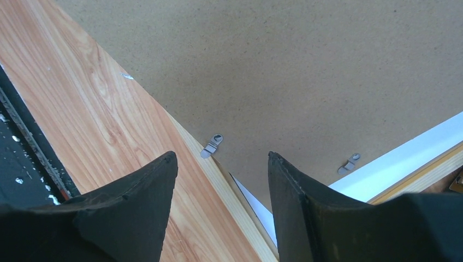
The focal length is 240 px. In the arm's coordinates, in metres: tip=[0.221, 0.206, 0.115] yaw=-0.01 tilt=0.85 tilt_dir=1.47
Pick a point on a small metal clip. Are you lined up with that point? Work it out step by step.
Small metal clip: at (211, 147)
Where the gripper would land, going straight down: (217, 151)
Error right in the image: about -0.004 m
Error up in the image: about 0.003 m
Image right, in the arm's axes = (cos(yaw), sin(yaw)) = (cos(-0.01), sin(-0.01)) = (1.000, -0.010)
Image up, in the arm's axes = (-sin(yaw), cos(yaw)) = (0.010, 1.000)
Move = error right * image right + error up * image up = -0.004 * (1.000, -0.010) + 0.003 * (0.010, 1.000) = (-0.004, 0.003) m
Goal = tip + move = (0.221, 0.206) + (-0.004, 0.003) = (0.217, 0.209) m
Distance to move = sqrt((-0.004)^2 + 0.003^2) = 0.005 m
Lined up (within 0.02 m)? 0.005 < 0.02, so yes
